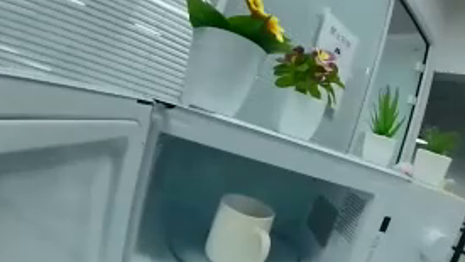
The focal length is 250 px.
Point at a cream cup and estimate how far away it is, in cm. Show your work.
Location: (239, 235)
Opposite edges: (210, 226), (270, 244)
Size in the image = sqrt((270 - 210)^2 + (244 - 226)^2) = 63 px
Physical size: about 8.5 cm
Distance from the camera = focal length * physical size / size in the image = 250 * 8.5 / 63 = 33.7 cm
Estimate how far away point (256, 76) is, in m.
0.335
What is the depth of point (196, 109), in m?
0.296
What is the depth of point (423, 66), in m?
2.140
